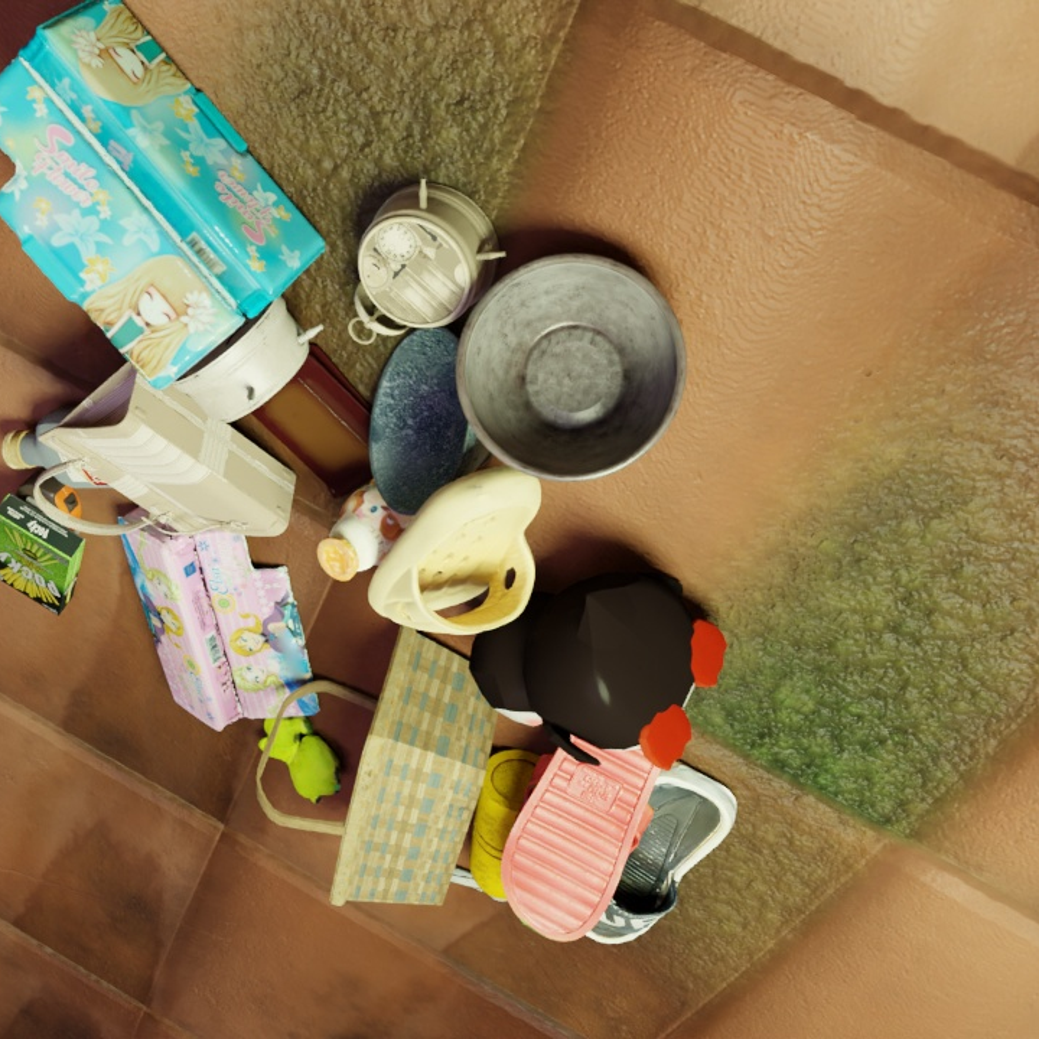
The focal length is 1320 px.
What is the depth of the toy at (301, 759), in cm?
129.6
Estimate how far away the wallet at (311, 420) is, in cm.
104.3
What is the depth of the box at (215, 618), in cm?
121.5
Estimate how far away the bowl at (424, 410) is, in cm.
95.3
